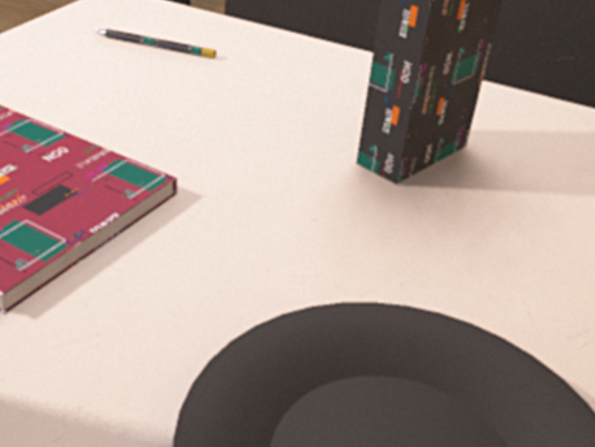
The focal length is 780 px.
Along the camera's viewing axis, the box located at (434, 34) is 53.6 cm out.
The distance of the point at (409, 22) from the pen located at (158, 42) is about 31.6 cm.
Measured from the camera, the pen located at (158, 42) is 76.3 cm away.
